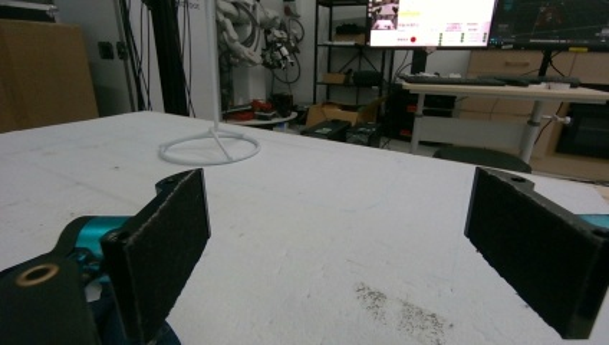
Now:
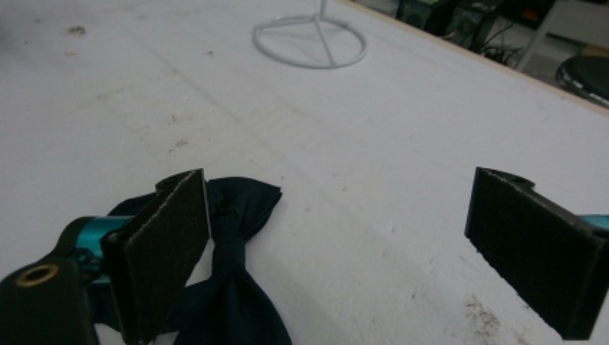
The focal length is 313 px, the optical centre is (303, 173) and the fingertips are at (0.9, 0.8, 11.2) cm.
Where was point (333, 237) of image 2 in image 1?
[231, 269]
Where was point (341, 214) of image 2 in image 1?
[238, 252]
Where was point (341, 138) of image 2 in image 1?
[238, 203]
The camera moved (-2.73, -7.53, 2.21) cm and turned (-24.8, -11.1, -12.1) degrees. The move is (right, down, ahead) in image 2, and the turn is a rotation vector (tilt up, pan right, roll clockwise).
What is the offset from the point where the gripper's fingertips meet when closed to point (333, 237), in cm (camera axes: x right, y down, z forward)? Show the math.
Match in image 1: (231, 269)
Lens distortion: small
With the camera's turn undone = (231, 269) rotated by (24.8, 11.1, 12.1) degrees = (291, 120)
Parallax in y = 120 - 237 = -117 px
Pixels from centre = 120 - 173 = -53 px
Depth = (focal length * move down - pixels from centre * move ahead) / parallax = (313 * (-7.53) - (-53) * 2.21) / (-117) = (-2356.89 - (-117.13)) / (-117) = -2239.76 / (-117) = 19.1 cm
Right of the camera = (x - centre x) * depth / focal length = (333 - 303) * 19.1 / 313 = 1.8 cm
Down from the camera = (y - centre y) * depth / focal length = (237 - 173) * 19.1 / 313 = 3.9 cm
From the fingertips = (right, down, depth) - fingertips = (1.8, 3.9, 19.1) - (0.9, 0.8, 11.2) = (0.9, 3.1, 7.9) cm
Between the fingers? no
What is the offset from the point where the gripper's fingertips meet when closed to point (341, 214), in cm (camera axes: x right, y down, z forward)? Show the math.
Match in image 1: (238, 252)
Lens distortion: small
With the camera's turn undone = (238, 252) rotated by (24.8, 11.1, 12.1) degrees = (300, 106)
Parallax in y = 106 - 214 = -108 px
Pixels from centre = 106 - 173 = -67 px
Depth = (focal length * move down - pixels from centre * move ahead) / parallax = (313 * (-7.53) - (-67) * 2.21) / (-108) = (-2356.89 - (-148.07)) / (-108) = -2208.82 / (-108) = 20.5 cm
Right of the camera = (x - centre x) * depth / focal length = (341 - 303) * 20.5 / 313 = 2.5 cm
Down from the camera = (y - centre y) * depth / focal length = (214 - 173) * 20.5 / 313 = 2.7 cm
From the fingertips = (right, down, depth) - fingertips = (2.5, 2.7, 20.5) - (0.9, 0.8, 11.2) = (1.6, 1.9, 9.3) cm
Between the fingers? no
